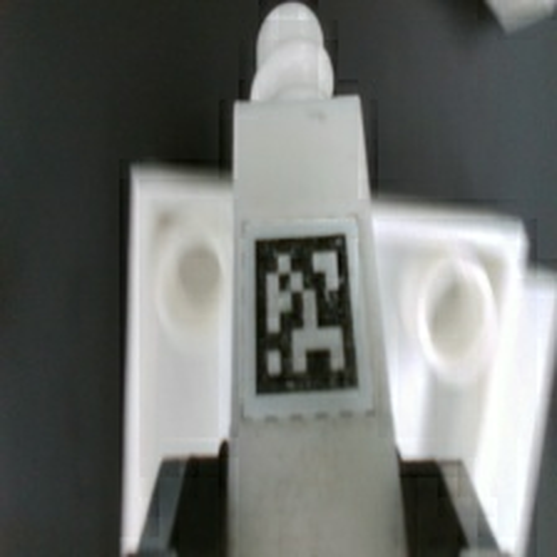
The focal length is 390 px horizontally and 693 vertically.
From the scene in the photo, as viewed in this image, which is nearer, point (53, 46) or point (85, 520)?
point (53, 46)

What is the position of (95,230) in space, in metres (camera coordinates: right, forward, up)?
(-0.090, 0.190, 0.012)

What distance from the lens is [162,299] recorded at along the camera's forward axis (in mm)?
193

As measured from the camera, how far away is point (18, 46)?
17.8 centimetres

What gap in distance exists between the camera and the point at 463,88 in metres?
0.191

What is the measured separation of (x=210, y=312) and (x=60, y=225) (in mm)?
74

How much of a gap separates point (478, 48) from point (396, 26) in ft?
0.134

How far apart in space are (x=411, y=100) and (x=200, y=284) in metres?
0.114

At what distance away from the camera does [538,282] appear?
20.6 centimetres

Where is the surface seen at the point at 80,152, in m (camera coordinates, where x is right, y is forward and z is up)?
(-0.095, 0.185, 0.032)

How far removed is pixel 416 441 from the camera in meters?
0.212

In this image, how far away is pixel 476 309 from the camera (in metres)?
0.180

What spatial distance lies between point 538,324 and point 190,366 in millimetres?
183

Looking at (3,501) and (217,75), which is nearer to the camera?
(217,75)

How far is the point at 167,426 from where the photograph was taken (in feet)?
0.664

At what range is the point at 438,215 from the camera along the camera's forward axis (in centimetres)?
19.8

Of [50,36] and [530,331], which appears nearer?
[50,36]

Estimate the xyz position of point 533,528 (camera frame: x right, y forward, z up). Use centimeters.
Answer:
(14.5, 22.7, -8.3)

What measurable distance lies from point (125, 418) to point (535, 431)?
8.70 inches

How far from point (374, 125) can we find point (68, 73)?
0.470ft

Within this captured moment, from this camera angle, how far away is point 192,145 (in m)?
0.187
